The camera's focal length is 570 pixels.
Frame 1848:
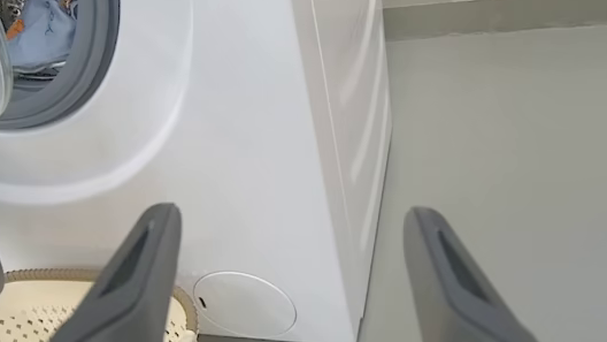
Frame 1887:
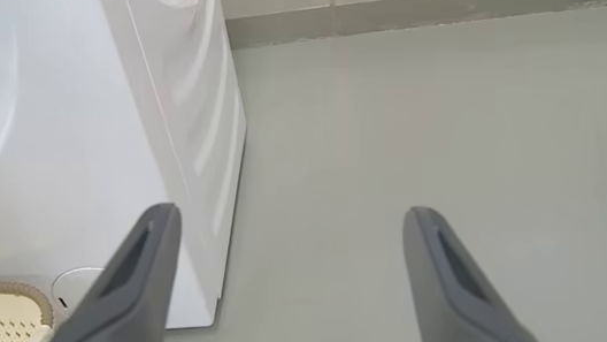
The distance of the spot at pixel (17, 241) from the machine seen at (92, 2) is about 266 millimeters.
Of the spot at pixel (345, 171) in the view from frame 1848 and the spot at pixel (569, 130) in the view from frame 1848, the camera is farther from the spot at pixel (569, 130) in the view from frame 1848.
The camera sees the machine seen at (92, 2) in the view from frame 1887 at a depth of 382 millimeters.
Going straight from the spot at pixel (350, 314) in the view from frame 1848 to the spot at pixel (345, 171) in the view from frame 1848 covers 136 millimeters.
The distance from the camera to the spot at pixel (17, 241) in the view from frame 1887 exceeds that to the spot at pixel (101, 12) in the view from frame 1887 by 139 millimeters.
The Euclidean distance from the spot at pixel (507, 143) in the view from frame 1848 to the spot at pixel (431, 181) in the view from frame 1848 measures 129 millimeters.
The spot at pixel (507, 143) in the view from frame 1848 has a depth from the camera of 792 millimeters.
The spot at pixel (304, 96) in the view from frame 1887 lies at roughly 976 millimeters from the camera.
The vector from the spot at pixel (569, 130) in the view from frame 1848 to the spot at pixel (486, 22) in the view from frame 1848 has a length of 323 millimeters.
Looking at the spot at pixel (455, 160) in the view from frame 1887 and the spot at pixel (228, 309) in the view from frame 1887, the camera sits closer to the spot at pixel (228, 309) in the view from frame 1887.
